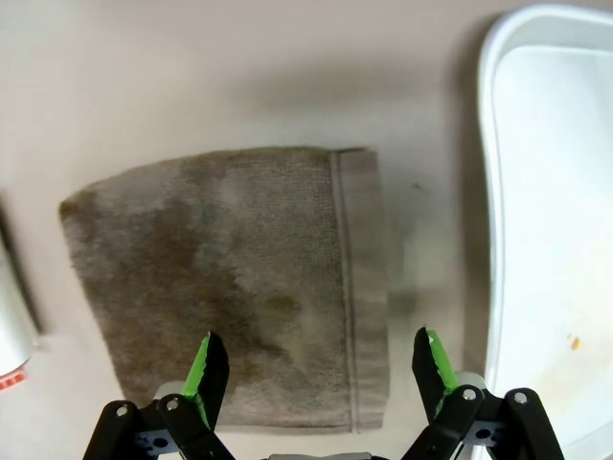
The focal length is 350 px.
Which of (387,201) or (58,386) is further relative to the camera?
(58,386)

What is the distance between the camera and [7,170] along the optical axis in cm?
16.5

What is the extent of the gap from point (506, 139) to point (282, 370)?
0.541 feet

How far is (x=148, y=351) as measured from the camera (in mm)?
183

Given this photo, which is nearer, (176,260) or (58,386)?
(176,260)

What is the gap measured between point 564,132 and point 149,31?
0.714ft

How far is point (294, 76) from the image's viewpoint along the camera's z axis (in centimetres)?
14.6

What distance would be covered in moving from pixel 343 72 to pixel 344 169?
4.5 centimetres

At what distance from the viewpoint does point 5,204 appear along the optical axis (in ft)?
0.565

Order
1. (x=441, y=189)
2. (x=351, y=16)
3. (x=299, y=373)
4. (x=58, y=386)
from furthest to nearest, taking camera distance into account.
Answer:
(x=58, y=386)
(x=299, y=373)
(x=441, y=189)
(x=351, y=16)

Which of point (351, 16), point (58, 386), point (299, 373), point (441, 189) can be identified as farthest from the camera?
point (58, 386)

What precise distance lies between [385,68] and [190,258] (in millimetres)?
127

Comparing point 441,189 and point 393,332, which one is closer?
point 441,189

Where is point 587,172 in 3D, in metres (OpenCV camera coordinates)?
(0.155, -0.036, 0.147)

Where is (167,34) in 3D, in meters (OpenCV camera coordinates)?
(-0.068, -0.098, 0.142)

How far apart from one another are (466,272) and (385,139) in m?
0.081

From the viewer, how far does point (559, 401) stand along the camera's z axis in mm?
195

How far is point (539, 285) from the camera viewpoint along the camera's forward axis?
0.168 meters

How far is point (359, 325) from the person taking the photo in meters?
0.167

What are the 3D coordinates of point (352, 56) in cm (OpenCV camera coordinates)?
(2.1, -8.1, 14.2)

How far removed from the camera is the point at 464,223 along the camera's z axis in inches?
6.38

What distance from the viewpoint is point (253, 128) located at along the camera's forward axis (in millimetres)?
154
